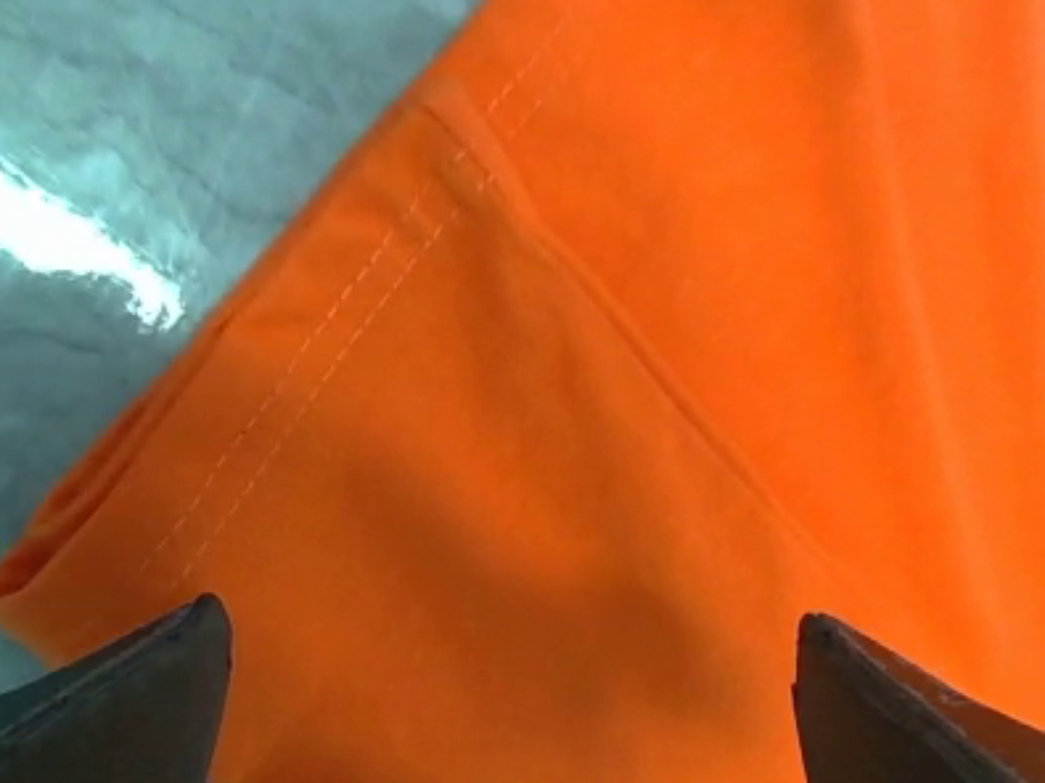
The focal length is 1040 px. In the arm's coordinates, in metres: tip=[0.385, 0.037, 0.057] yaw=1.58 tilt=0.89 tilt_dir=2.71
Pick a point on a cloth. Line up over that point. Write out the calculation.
Cloth: pixel (890, 249)
Where the gripper would land: (412, 586)
Gap right in the picture ≈ 0.106 m
Gap up in the picture ≈ 0.066 m
Picture right, in the arm's axes = (cos(yaw), sin(yaw)) = (cos(1.58), sin(1.58)) = (-0.009, 1.000)
Picture up, in the arm's axes = (-sin(yaw), cos(yaw)) = (-1.000, -0.009)
Move = gap right × picture right + gap up × picture up = 0.106 × (-0.009, 1.000) + 0.066 × (-1.000, -0.009) = (-0.067, 0.105) m
Target = tip + move = (0.385, 0.037) + (-0.067, 0.105) = (0.318, 0.142) m
Distance to move = √((-0.067)² + 0.105²) = 0.125 m
Lined up before moving (within 0.02 m)? 0.125 ≥ 0.02, so no
